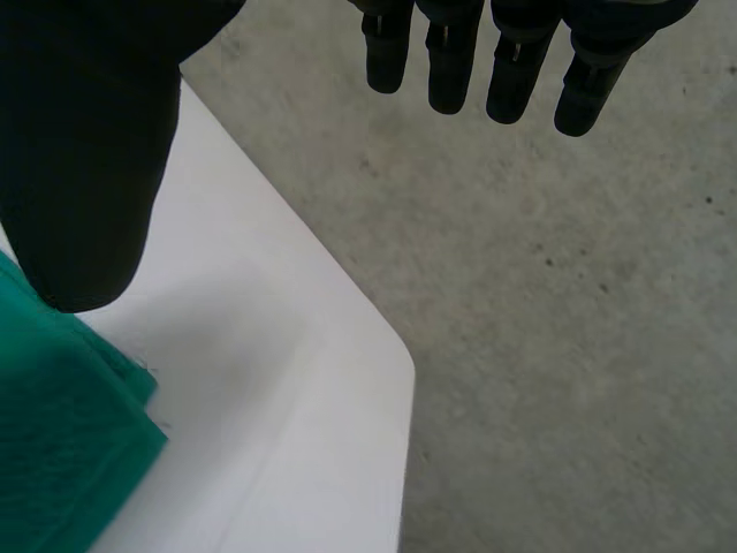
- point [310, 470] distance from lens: 29.9 centimetres.
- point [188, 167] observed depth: 42.2 centimetres.
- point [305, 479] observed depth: 29.1 centimetres.
